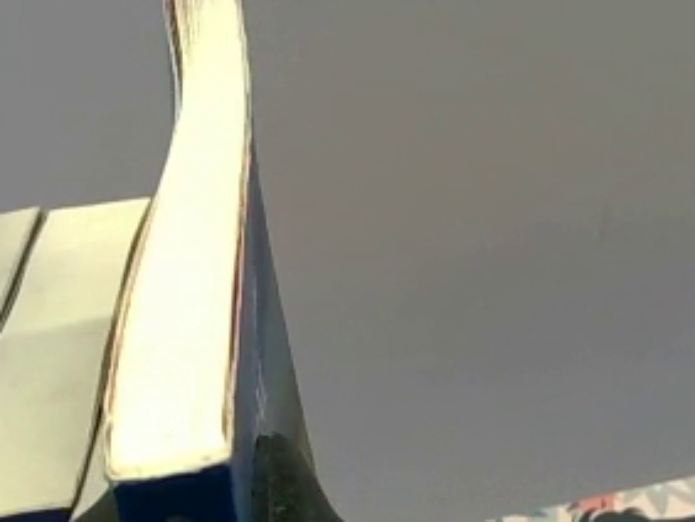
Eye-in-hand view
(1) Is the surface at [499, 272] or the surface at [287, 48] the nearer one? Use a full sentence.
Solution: Weighing the surface at [499, 272] against the surface at [287, 48] for camera distance, the nearer is the surface at [287, 48].
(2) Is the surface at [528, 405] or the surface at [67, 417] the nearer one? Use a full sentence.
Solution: Weighing the surface at [528, 405] against the surface at [67, 417] for camera distance, the nearer is the surface at [67, 417].
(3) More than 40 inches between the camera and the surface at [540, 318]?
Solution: no
